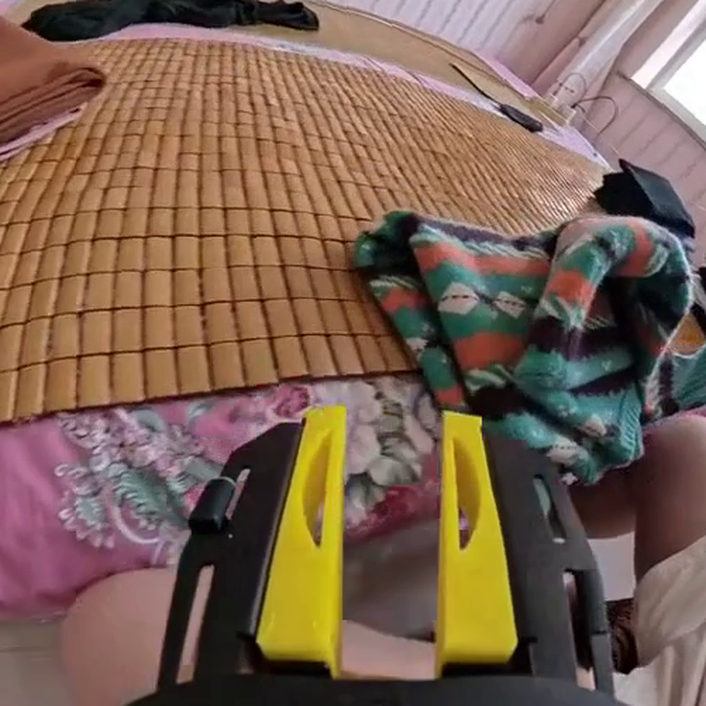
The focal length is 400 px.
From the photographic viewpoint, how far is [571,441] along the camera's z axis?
1.061ft

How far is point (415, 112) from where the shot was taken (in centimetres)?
75.4

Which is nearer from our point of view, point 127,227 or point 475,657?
point 475,657

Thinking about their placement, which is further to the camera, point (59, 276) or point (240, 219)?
point (240, 219)

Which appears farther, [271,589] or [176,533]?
[176,533]

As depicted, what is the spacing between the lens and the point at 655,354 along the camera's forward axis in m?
0.330

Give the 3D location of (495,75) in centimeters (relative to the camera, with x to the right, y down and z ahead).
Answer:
(57.9, -123.7, 144.4)

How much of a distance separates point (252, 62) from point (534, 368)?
775mm

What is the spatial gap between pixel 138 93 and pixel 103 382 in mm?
498

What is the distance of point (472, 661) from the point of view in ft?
0.170

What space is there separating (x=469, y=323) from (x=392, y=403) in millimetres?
99

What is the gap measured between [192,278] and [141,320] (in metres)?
0.059

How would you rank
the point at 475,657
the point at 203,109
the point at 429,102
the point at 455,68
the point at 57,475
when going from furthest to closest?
the point at 455,68, the point at 429,102, the point at 203,109, the point at 57,475, the point at 475,657

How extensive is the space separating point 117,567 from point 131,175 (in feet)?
1.246

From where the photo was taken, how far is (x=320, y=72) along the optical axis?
2.418 feet

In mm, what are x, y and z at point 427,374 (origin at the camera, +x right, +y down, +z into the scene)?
(64, 18, 336)

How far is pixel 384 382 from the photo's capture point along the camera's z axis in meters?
0.335

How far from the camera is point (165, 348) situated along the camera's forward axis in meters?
0.284

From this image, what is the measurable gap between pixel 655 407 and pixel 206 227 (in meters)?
0.511

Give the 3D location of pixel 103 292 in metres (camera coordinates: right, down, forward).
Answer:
(-0.202, -0.054, 0.289)

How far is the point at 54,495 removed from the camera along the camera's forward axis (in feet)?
0.671

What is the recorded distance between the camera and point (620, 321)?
0.361 m

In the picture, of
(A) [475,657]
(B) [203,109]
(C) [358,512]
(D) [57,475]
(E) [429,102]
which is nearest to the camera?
(A) [475,657]
